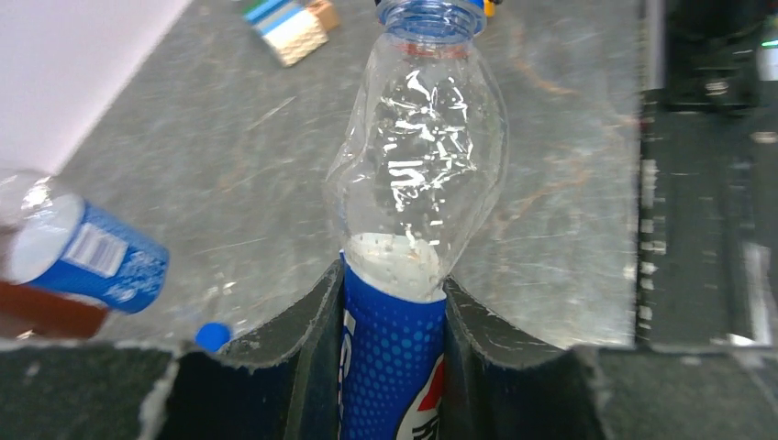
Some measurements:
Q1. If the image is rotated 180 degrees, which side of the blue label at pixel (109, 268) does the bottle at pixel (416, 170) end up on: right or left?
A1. left

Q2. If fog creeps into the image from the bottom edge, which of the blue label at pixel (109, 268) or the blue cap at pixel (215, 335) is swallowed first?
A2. the blue cap

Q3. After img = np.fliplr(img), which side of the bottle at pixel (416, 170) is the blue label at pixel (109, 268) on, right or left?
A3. right

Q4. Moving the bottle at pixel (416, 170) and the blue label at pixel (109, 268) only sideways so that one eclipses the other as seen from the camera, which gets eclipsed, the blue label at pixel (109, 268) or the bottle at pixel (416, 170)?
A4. the blue label

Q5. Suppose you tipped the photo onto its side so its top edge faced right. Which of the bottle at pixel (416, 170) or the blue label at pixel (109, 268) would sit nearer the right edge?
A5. the bottle

